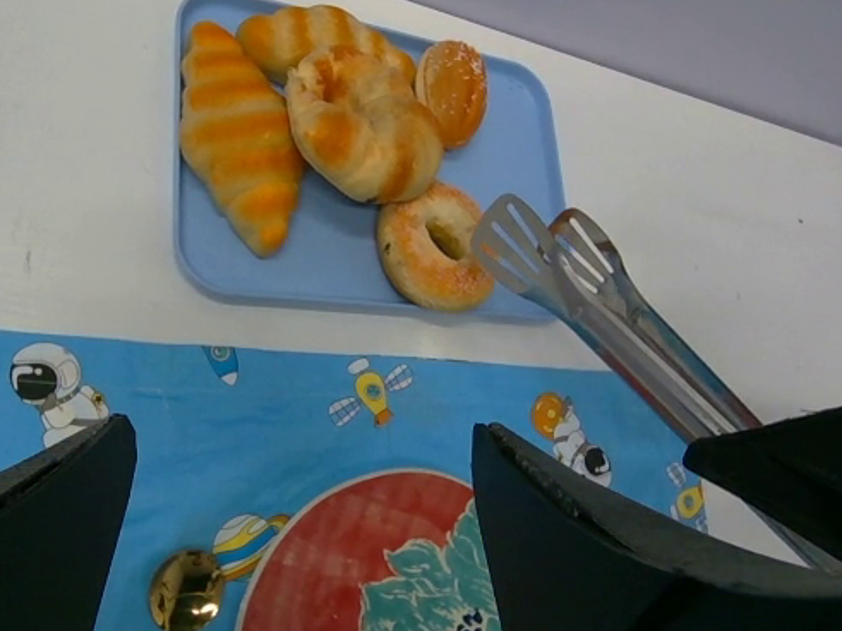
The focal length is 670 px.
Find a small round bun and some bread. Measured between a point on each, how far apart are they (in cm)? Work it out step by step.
Small round bun: at (422, 235), depth ≈ 44.1 cm
Bread: at (239, 150), depth ≈ 39.8 cm
Offset in the image plane ≈ 12.3 cm
Depth offset = 44.1 - 39.8 = 4.3 cm
Total distance = √(offset in the image plane² + depth offset²) = √(12.3² + 4.3²) = 13.0 cm
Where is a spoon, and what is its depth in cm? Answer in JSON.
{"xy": [186, 587], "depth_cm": 35.1}
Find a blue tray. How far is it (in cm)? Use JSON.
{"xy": [326, 266], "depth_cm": 44.8}
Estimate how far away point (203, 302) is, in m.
0.41
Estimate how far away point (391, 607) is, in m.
0.40
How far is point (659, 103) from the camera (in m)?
0.63
